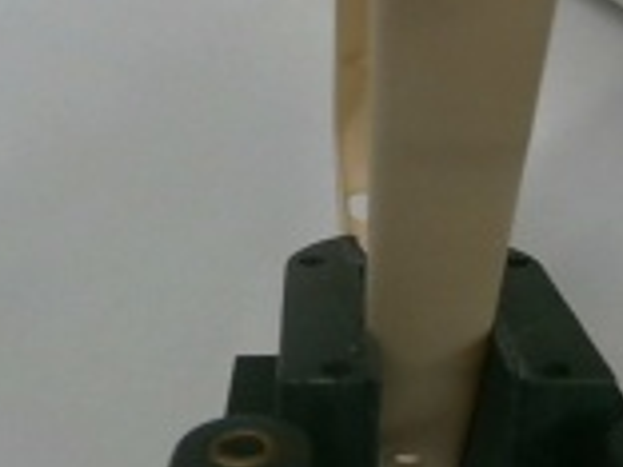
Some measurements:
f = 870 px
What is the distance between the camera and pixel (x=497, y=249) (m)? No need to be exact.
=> 0.08m
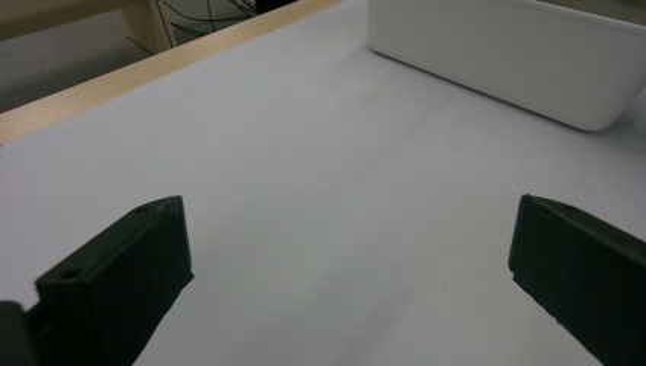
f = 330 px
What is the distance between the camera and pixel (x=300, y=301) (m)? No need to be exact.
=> 0.20m
